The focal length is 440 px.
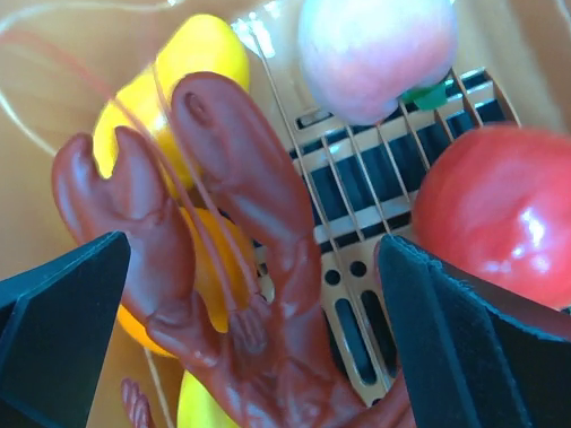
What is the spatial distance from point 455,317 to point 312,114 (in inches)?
7.10

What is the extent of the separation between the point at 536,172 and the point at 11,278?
0.585 ft

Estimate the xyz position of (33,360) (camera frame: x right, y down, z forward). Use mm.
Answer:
(-50, 29, 87)

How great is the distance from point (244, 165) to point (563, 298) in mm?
131

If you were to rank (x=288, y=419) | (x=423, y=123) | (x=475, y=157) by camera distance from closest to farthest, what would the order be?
(x=288, y=419) < (x=475, y=157) < (x=423, y=123)

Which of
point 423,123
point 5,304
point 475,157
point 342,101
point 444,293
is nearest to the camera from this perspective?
point 5,304

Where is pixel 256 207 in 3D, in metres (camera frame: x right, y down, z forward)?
(-0.011, -0.003, 0.167)

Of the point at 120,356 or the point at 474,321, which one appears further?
the point at 120,356

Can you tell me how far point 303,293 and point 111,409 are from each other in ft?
0.36

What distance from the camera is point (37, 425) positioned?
3.53 inches

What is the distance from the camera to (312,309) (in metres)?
0.17

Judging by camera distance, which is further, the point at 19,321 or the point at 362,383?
the point at 362,383

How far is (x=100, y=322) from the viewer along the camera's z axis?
0.405 ft

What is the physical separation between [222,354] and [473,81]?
0.19 m

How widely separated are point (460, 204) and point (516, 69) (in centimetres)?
11.2

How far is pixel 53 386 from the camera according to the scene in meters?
0.10

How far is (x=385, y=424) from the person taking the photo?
0.517 ft

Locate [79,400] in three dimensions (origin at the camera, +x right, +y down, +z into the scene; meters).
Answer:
(-0.052, 0.047, 0.111)

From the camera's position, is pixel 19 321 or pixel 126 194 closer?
pixel 19 321

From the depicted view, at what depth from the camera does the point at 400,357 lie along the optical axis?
0.14 meters

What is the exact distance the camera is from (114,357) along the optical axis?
0.21 metres

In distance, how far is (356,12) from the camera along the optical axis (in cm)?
19.2

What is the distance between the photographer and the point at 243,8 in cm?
26.3
